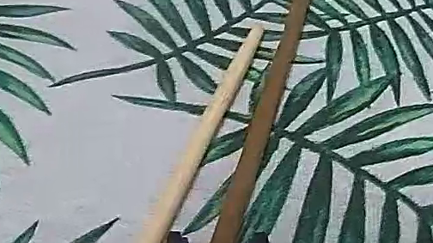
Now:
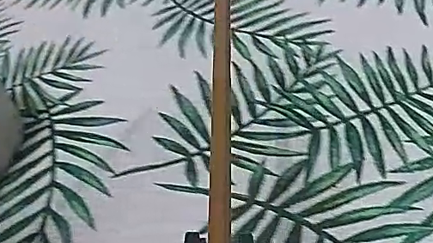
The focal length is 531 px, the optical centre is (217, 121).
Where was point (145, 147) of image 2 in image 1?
[97, 45]
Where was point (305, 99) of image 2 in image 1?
out of view
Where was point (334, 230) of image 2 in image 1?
[376, 168]
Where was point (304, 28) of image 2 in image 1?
out of view
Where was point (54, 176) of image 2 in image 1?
out of view
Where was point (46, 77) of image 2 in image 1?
out of view
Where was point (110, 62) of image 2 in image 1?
out of view
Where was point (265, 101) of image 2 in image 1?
out of view
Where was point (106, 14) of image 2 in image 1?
out of view
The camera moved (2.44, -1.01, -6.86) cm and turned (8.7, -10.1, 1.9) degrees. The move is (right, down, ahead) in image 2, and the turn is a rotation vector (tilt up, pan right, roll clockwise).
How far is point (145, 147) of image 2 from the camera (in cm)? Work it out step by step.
Same point in image 1: (97, 45)
Lens distortion: small
Corrected for the turn = (97, 45) rotated by (-8.7, 10.1, -1.9) degrees = (192, 130)
Disparity in x = 192 - 145 = 47 px
Pixels from centre = 192 - 217 = -25 px
Depth = (focal length * move right - pixels from centre * move ahead) / disparity = (531 * 2.44 - (-25) * (-6.86)) / 47 = (1295.64 - 171.5) / 47 = 1124.14 / 47 = 23.9 cm
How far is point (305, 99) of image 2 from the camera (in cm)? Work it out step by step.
Same point in image 1: out of view, so can't triangulate
Depth ≈ 25.2 cm
